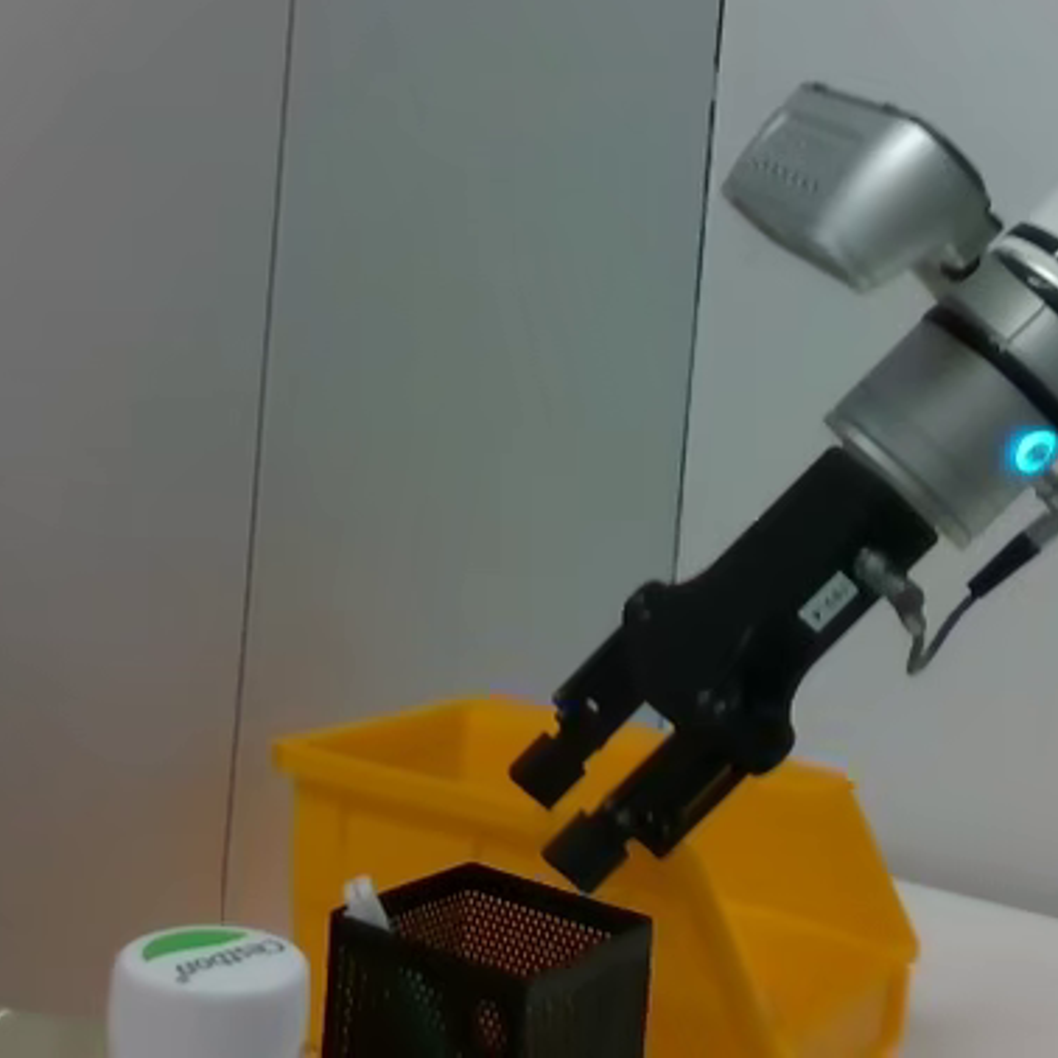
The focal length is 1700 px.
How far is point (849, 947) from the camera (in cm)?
67.4
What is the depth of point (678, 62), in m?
1.01
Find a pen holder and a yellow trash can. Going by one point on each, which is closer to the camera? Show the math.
Pen holder: at (454, 975), depth ~ 48.5 cm
Yellow trash can: at (785, 953), depth ~ 68.4 cm
Comparison: 48.5 < 68.4
Answer: pen holder
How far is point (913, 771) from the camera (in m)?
0.99
